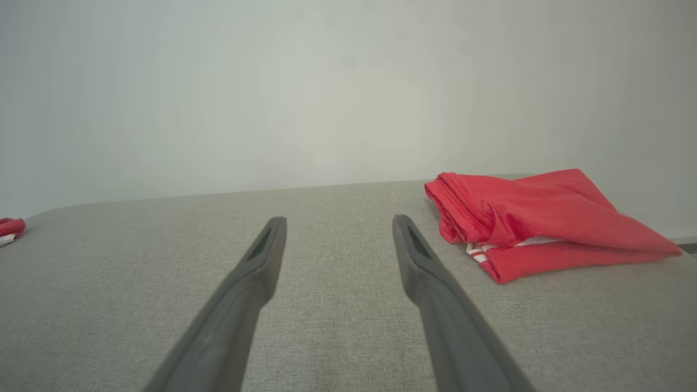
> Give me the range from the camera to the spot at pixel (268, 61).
0.523 metres.
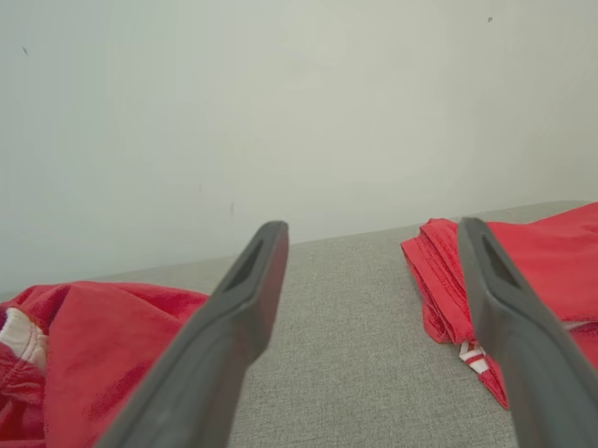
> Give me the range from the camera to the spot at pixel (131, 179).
0.625 metres.
